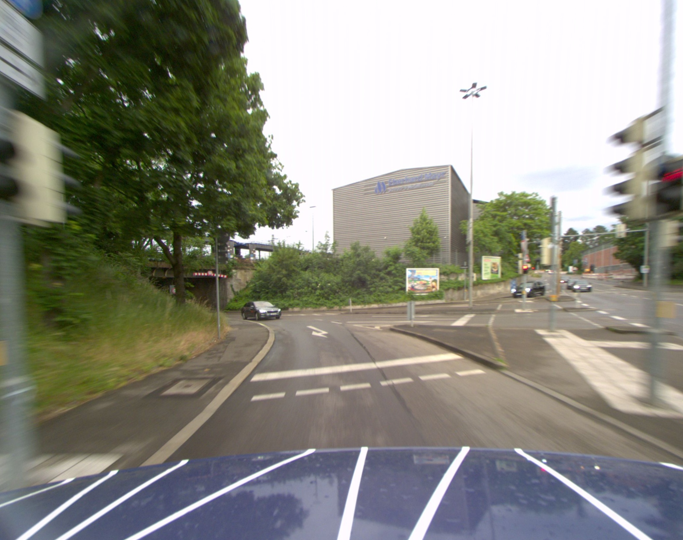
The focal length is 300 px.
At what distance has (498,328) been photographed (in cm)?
1180

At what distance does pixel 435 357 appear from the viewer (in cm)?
724

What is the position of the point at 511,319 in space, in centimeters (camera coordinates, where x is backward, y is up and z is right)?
(-1465, -256, 887)

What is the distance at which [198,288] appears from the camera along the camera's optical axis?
40.9m

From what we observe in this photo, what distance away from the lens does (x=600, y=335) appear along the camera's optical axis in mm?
8894

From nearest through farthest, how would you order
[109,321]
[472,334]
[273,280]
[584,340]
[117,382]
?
[117,382] < [109,321] < [584,340] < [472,334] < [273,280]

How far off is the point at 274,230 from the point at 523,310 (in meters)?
15.0

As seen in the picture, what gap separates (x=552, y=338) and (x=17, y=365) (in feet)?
40.9

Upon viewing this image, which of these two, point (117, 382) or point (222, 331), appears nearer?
point (117, 382)

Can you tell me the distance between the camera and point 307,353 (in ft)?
29.0

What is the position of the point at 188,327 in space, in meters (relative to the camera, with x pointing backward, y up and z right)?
(-11.24, -2.12, -5.45)

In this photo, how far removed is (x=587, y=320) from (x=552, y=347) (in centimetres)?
801

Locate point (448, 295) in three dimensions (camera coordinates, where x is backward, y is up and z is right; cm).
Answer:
(-3270, -285, 1221)

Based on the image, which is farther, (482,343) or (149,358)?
(482,343)

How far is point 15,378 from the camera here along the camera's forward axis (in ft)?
14.6

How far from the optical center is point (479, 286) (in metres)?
34.3

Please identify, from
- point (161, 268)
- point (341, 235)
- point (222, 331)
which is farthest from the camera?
point (341, 235)

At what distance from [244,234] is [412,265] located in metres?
21.8

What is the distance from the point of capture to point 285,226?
514 inches

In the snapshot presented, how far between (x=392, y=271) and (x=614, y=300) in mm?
19966

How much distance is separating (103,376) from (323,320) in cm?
1469

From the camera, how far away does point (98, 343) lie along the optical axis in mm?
6390

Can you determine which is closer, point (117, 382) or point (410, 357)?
point (117, 382)
